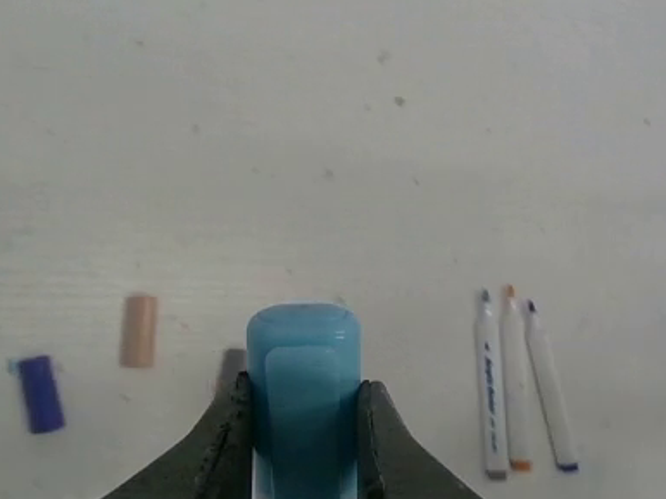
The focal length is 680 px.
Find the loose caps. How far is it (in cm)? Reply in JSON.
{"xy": [40, 396], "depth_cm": 26.4}
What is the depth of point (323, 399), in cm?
13.9
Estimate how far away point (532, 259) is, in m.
0.44
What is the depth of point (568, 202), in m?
0.46
